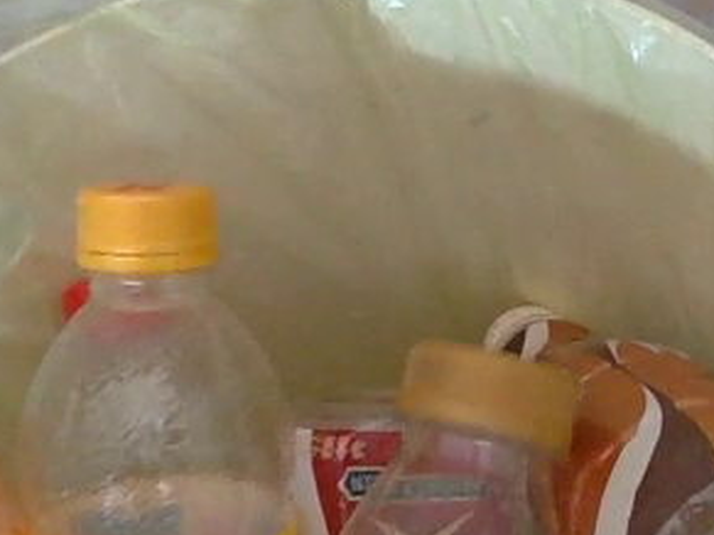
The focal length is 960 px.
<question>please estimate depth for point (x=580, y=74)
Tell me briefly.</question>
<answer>Along the camera's viewing axis, point (x=580, y=74) is 234 mm out.</answer>
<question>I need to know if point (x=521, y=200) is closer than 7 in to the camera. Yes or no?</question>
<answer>no</answer>
